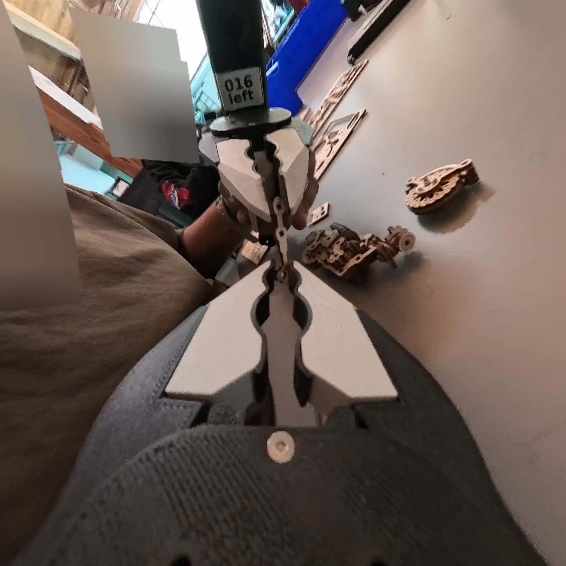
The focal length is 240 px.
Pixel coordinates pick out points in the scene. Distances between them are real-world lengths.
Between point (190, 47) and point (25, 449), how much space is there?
20.961 feet

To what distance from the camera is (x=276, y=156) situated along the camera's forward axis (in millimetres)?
157

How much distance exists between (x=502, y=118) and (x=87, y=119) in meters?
2.175

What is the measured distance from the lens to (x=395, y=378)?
0.224 feet

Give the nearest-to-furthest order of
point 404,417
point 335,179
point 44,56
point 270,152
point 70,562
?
1. point 70,562
2. point 404,417
3. point 270,152
4. point 335,179
5. point 44,56

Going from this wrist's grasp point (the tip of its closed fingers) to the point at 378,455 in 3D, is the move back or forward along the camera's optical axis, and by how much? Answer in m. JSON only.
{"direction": "back", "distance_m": 0.104}

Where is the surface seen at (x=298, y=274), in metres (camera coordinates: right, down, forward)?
(0.008, -0.004, 0.119)

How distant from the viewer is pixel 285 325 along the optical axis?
0.244 meters

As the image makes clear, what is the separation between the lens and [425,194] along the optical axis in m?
0.165

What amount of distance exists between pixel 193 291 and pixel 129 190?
1.380 m

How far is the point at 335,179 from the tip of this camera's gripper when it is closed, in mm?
209

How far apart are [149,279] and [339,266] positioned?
0.600 feet

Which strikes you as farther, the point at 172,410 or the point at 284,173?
the point at 284,173

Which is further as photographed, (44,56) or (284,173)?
(44,56)

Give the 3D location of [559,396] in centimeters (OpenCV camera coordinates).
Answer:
(10.7, 4.4, 9.2)

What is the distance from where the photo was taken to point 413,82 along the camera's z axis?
0.909 ft

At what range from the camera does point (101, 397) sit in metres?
0.160

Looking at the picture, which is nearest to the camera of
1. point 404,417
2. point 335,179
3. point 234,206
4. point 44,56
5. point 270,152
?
point 404,417

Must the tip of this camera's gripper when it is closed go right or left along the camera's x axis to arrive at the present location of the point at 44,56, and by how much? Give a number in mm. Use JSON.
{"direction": "left", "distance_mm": 3722}

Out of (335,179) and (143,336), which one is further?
(335,179)

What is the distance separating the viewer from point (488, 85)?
0.190 m

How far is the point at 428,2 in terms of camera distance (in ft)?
1.134

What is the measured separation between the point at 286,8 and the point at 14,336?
519.1 cm

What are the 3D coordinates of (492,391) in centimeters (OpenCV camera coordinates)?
(9.4, 4.9, 10.7)

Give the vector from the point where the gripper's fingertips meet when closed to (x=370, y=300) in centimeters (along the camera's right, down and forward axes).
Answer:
(6.6, 2.8, 2.6)

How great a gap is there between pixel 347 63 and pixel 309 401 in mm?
671

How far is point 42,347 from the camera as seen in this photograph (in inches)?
6.07
